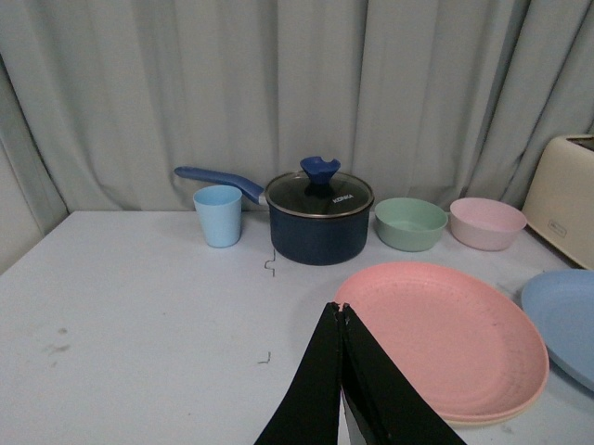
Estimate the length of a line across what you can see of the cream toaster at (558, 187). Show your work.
Real size ≈ 18.3 cm
Opposite edges: (558, 137), (558, 248)
Size in pixels = 248 - 137 = 111 px
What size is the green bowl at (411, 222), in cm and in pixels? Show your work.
Real size ≈ 11.2 cm
Opposite edges: (377, 224), (445, 224)
Size in pixels = 445 - 377 = 68 px
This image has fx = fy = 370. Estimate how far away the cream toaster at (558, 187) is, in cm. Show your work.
Depth = focal length · real size / size in pixels = 370 · 18.3 / 111 = 61.0 cm
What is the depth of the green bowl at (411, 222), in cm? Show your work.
Depth = focal length · real size / size in pixels = 370 · 11.2 / 68 = 60.9 cm
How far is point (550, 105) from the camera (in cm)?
59.0
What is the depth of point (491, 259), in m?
0.588
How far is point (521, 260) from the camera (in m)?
0.584
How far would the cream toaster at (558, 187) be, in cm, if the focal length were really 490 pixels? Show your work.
Depth = focal length · real size / size in pixels = 490 · 18.3 / 111 = 80.8 cm
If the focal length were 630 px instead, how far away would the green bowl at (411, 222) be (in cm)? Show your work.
Depth = focal length · real size / size in pixels = 630 · 11.2 / 68 = 103.8 cm
